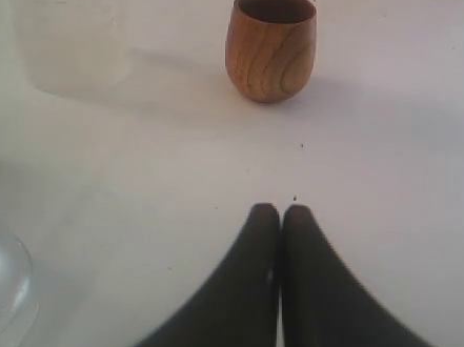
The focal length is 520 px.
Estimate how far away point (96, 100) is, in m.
0.423
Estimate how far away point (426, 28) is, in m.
0.605
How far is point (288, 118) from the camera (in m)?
0.432
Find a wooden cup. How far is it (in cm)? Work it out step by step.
Position in the image: (270, 44)
Opposite edges: (226, 43), (314, 49)
Apparent size = √((314 - 226)² + (49 - 43)²) = 88 px
Actual size ≈ 7.1 cm
Distance from the camera = focal length × actual size / apparent size = 520 × 7.1 / 88 = 42.0 cm
